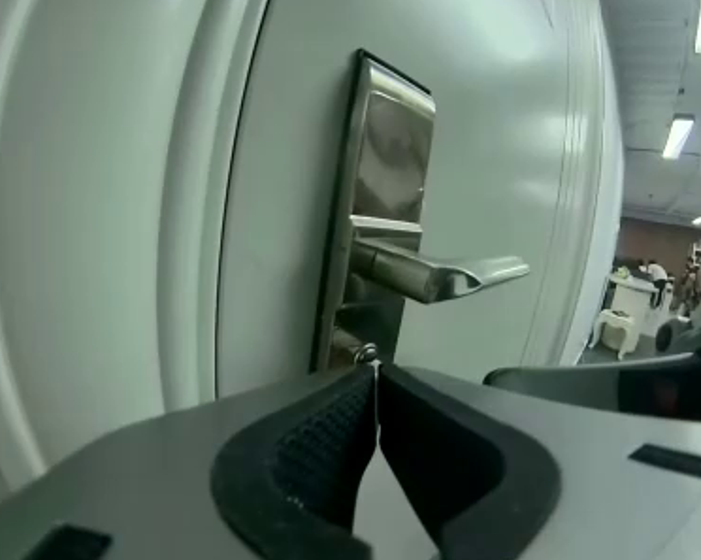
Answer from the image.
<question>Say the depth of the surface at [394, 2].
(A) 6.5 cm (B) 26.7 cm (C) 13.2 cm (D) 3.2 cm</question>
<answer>(C)</answer>
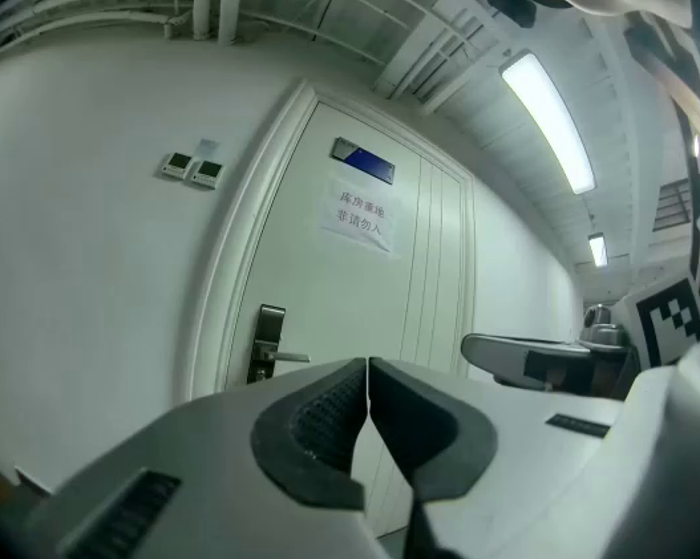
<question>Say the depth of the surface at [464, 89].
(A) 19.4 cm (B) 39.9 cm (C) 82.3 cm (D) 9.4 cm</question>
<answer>(C)</answer>
